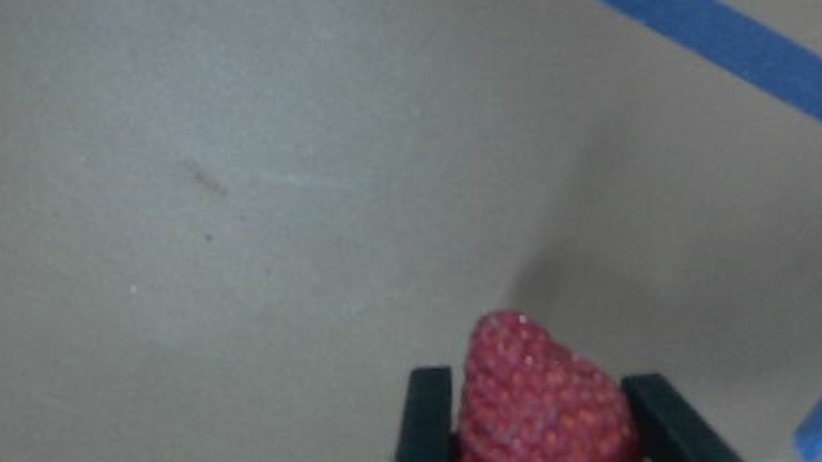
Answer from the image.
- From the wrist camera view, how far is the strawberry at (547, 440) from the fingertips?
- about 1.5 in
